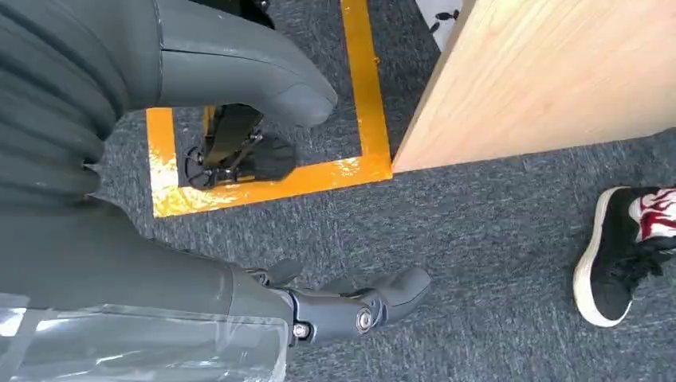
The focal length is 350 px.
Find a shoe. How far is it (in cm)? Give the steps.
Pixel: (632, 244)
Opposite edges: (604, 326), (650, 188)
Apparent span = √((650 - 604)² + (326 - 188)²) = 145 px
Real span ≈ 27.5 cm
Depth = focal length · real span / apparent span = 350 · 27.5 / 145 = 66.4 cm
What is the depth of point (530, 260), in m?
0.721
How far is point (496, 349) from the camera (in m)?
0.692
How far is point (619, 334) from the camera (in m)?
0.691
